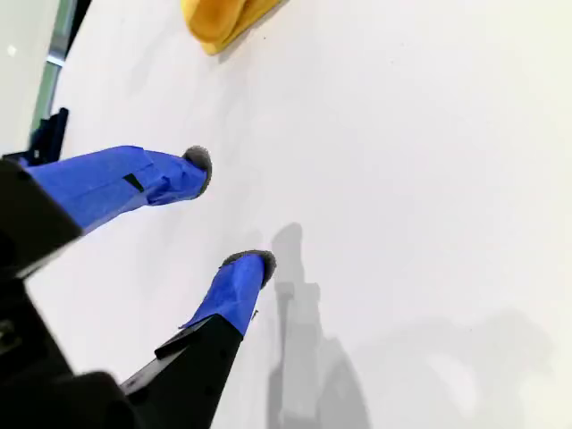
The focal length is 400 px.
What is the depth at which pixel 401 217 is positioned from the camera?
0.12 meters

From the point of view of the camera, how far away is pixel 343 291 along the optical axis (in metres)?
0.13

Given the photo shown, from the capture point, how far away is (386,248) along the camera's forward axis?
0.12 metres

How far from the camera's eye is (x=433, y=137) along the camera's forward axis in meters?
0.12

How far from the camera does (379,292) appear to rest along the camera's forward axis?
0.390 feet

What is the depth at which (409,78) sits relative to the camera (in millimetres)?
126

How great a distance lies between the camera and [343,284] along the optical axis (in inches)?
5.06

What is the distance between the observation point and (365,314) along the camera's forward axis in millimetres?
121
